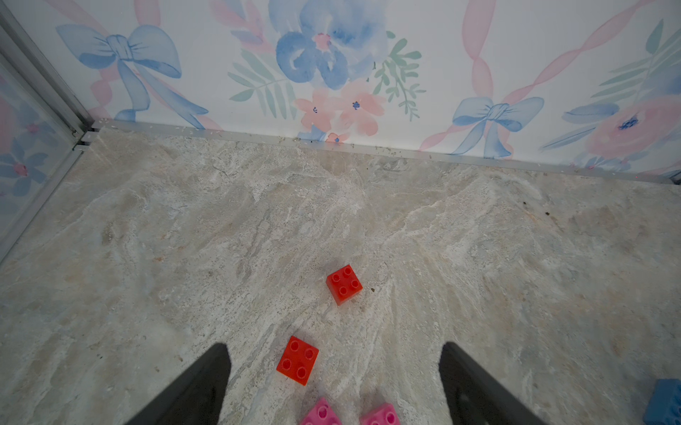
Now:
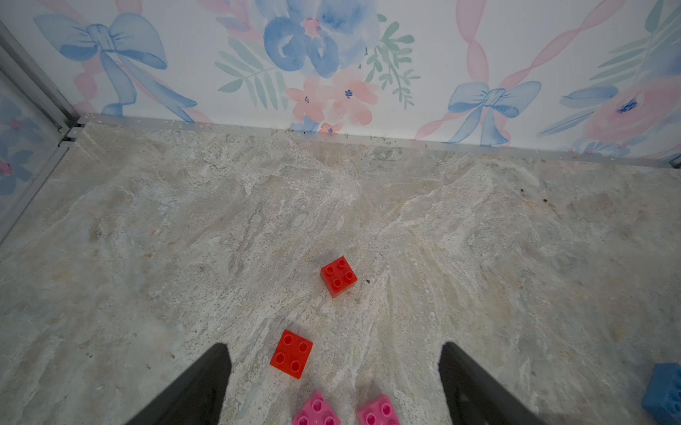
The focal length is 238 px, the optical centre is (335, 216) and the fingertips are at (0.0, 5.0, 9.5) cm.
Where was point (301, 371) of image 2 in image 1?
[307, 377]
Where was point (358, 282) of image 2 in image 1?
[363, 290]
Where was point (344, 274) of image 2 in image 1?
[350, 282]
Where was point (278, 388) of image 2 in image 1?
[284, 394]
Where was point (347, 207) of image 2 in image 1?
[353, 216]
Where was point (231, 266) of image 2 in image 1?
[239, 272]
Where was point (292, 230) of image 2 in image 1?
[298, 237]
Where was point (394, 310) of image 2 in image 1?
[399, 319]
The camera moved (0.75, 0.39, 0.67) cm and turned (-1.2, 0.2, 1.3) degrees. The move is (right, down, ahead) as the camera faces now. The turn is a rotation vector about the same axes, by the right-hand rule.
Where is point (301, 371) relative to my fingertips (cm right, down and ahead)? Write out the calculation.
In image 1: (307, 377)
Lens distortion: small
Without the rotation = (307, 377) rotated by (1.2, -0.2, -1.3) degrees = (310, 370)
Disparity in x = 310 - 301 = 9 px, too small to triangulate
Depth by eye ≈ 22.2 cm
Right of the camera ≈ -3.2 cm
Down from the camera ≈ 13.5 cm
From the fingertips = (right, down, depth) - fingertips = (-3.2, 13.5, 22.2) - (0.0, 5.0, 9.5) = (-3.2, 8.5, 12.7) cm
Would the fingertips close on that exact spot? no
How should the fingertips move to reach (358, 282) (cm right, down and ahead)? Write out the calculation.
In image 1: (363, 290)
Lens distortion: small
Without the rotation = (363, 290) rotated by (1.2, -0.2, -1.3) degrees = (364, 284)
Disparity in x = 364 - 358 = 6 px, too small to triangulate
Depth by eye ≈ 28.9 cm
Right of the camera ≈ 2.8 cm
Down from the camera ≈ 7.5 cm
From the fingertips = (right, down, depth) - fingertips = (2.8, 7.5, 28.9) - (0.0, 5.0, 9.5) = (2.8, 2.5, 19.4) cm
Would the fingertips close on that exact spot? no
